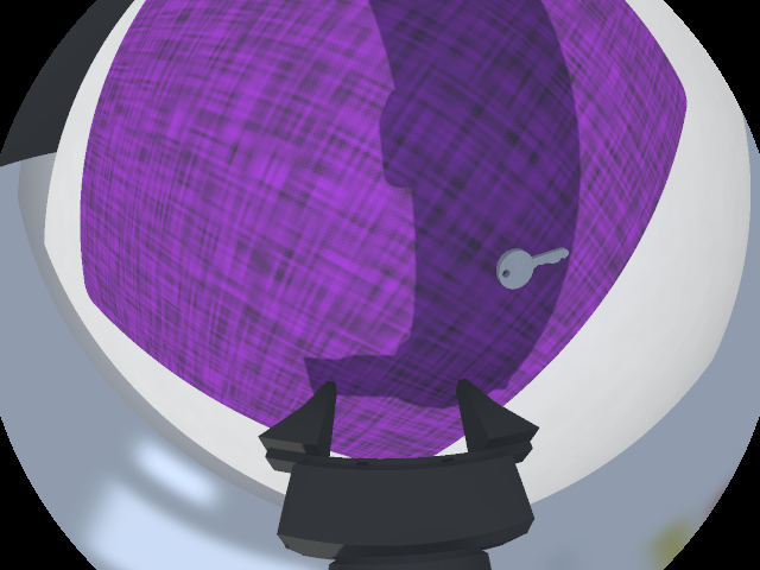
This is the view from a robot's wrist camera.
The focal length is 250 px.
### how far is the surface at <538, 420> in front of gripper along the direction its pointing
0.5 cm

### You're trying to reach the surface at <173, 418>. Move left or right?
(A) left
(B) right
A

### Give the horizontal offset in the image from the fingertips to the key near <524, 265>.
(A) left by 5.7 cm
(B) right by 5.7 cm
B

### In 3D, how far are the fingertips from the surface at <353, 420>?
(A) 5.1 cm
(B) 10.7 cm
A

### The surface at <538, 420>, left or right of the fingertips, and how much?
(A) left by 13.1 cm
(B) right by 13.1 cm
B

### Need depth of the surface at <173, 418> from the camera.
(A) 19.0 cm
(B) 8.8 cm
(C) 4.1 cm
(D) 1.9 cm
A

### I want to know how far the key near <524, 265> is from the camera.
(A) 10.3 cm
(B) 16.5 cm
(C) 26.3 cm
A

